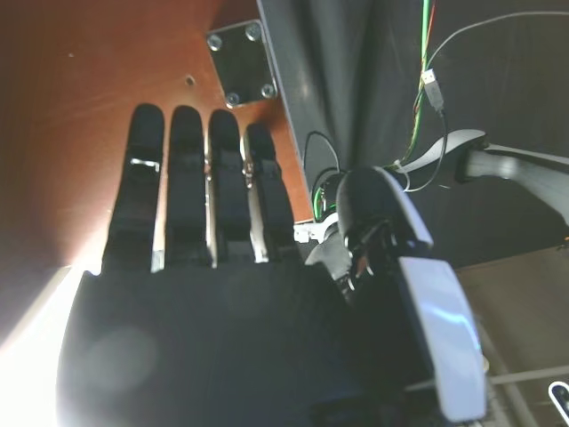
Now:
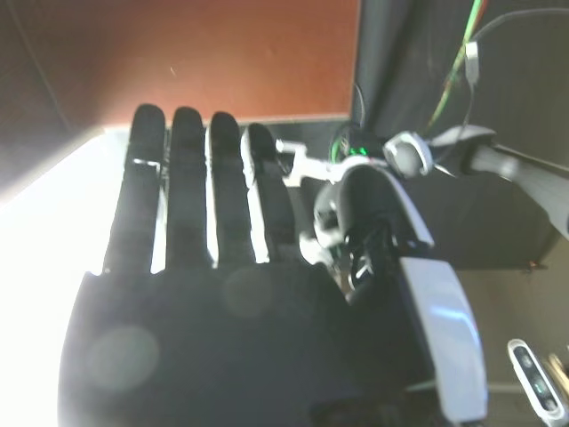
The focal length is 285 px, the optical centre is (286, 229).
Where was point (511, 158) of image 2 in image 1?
[508, 158]
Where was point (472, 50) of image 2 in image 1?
[429, 78]
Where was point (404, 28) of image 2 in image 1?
[365, 45]
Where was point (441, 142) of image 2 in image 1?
[425, 161]
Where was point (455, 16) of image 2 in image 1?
[415, 19]
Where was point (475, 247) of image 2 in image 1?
[499, 236]
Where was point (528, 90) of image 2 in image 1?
[512, 68]
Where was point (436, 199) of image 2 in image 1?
[444, 199]
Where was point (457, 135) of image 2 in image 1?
[442, 149]
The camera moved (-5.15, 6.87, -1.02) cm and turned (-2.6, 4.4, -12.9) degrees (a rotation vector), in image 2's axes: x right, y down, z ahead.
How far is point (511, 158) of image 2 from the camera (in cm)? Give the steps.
In image 1: (508, 158)
Lens distortion: too large to triangulate
Depth by eye ~ 46.4 cm
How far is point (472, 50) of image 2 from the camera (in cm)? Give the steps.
In image 1: (429, 78)
Lens distortion: too large to triangulate
Depth by eye ~ 32.1 cm
